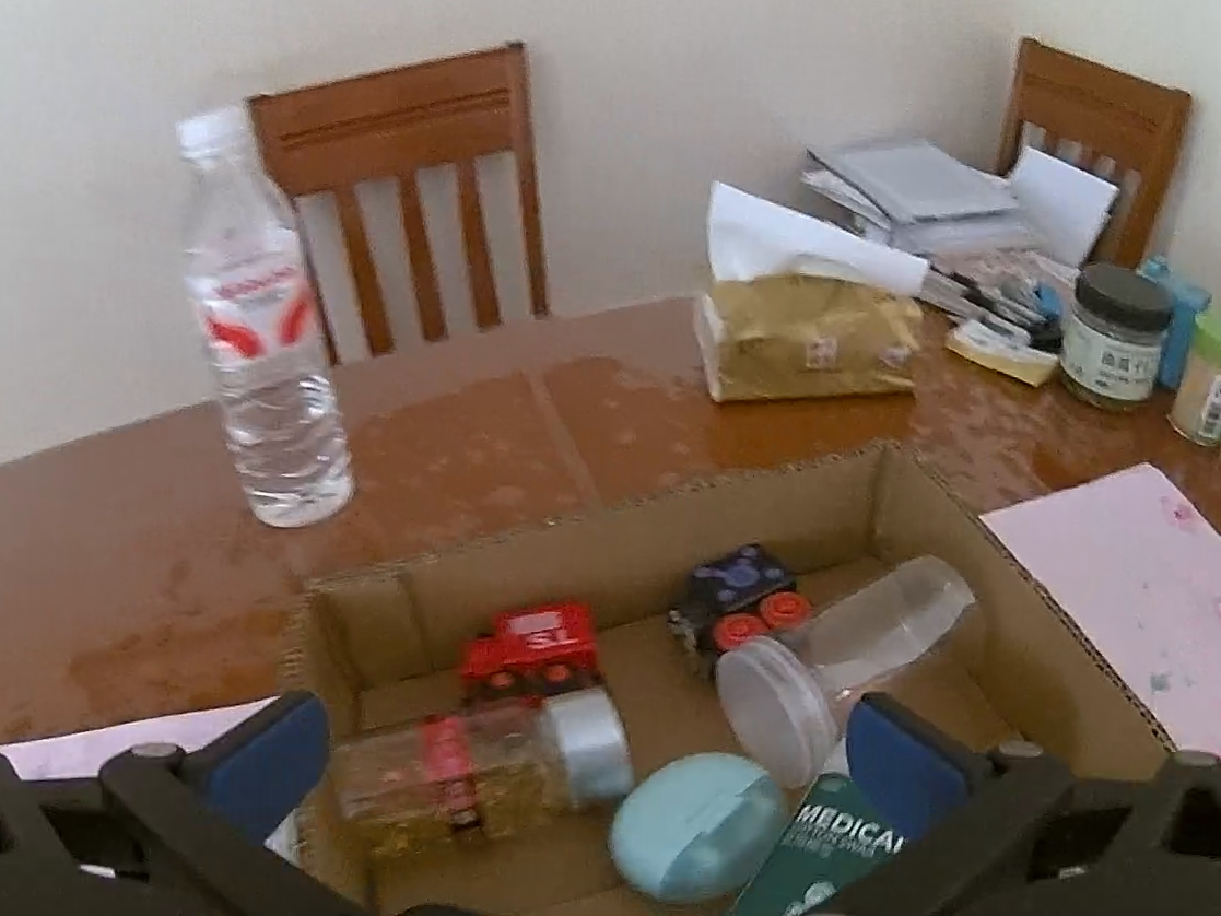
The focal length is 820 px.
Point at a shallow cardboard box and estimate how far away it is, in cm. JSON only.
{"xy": [375, 638], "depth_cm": 30.3}
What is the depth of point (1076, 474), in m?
0.409
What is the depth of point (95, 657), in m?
0.356
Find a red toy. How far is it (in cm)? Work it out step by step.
Position in the image: (539, 648)
Edges: (462, 664), (595, 642)
Apparent size = √((595 - 462)² + (664 - 642)²) = 135 px
True size ≈ 4.9 cm
Distance = focal length · true size / apparent size = 820 · 4.9 / 135 = 29.8 cm
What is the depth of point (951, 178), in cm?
110.2
